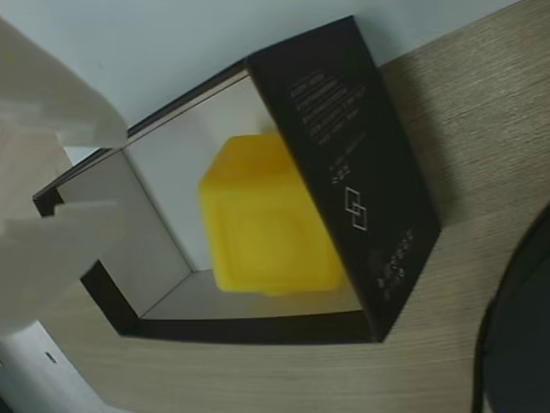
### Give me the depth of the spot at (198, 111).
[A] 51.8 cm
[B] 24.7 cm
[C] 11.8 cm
[B]

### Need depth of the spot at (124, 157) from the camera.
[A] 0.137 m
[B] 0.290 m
[B]

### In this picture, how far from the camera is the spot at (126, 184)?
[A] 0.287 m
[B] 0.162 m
[A]

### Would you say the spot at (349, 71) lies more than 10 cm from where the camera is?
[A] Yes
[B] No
[A]

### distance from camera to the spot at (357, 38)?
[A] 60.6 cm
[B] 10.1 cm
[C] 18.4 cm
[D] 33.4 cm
[C]

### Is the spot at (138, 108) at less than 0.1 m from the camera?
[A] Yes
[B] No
[B]

